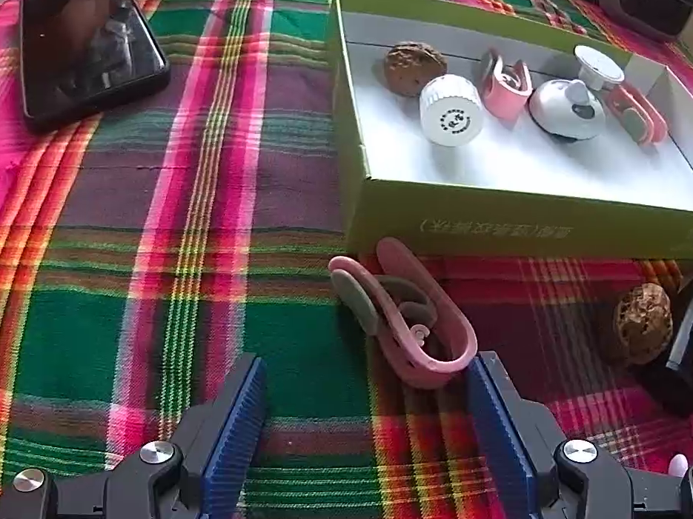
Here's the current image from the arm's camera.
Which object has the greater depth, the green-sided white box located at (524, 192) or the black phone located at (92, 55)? the black phone
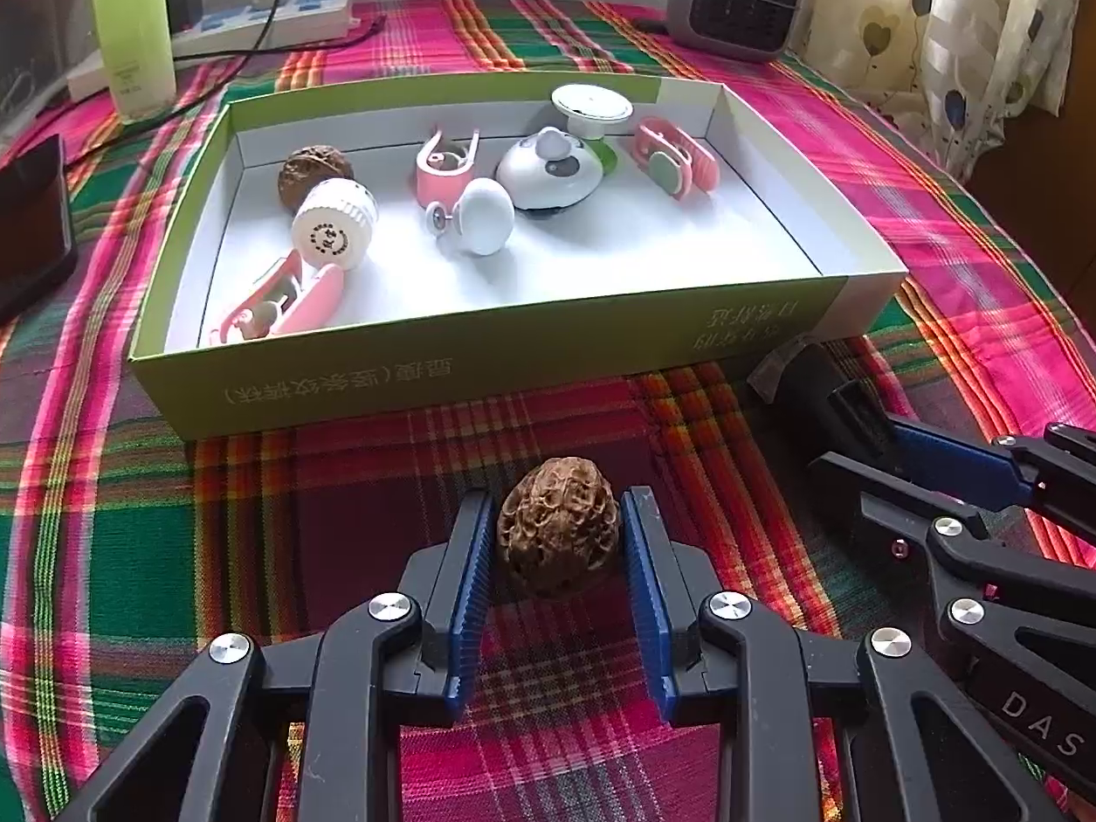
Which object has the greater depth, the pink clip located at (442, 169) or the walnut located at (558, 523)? the pink clip
